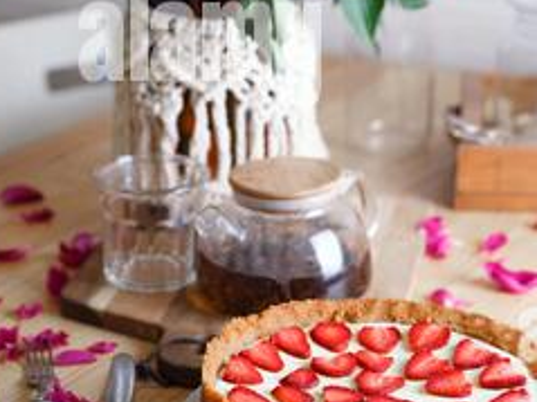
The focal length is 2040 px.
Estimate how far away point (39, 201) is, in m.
1.932
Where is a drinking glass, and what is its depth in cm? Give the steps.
Position in the image: (149, 221)
Edge pixels: (144, 290), (153, 156)
Span in pixels = √((153 - 144)² + (290 - 156)²) = 134 px
Actual span ≈ 11.4 cm
Distance = focal length · actual span / span in pixels = 2040 · 11.4 / 134 = 173.6 cm
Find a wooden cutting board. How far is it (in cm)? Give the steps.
Position in the image: (192, 304)
Edge pixels: (66, 313), (416, 245)
Span in pixels = √((416 - 66)² + (313 - 245)²) = 357 px
Actual span ≈ 28.9 cm
Distance = focal length · actual span / span in pixels = 2040 · 28.9 / 357 = 165.1 cm
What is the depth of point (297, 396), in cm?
142.0
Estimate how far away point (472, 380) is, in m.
1.447
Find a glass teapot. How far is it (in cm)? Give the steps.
Position in the image: (284, 236)
Edge pixels: (196, 266), (371, 205)
Span in pixels = √((371 - 196)² + (266 - 205)²) = 185 px
Actual span ≈ 14.6 cm
Distance = focal length · actual span / span in pixels = 2040 · 14.6 / 185 = 161.0 cm
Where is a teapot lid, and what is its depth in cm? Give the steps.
Position in the image: (284, 178)
Edge pixels: (230, 183), (342, 174)
Span in pixels = √((342 - 230)² + (183 - 174)²) = 112 px
Actual span ≈ 8.8 cm
Distance = focal length · actual span / span in pixels = 2040 · 8.8 / 112 = 160.3 cm
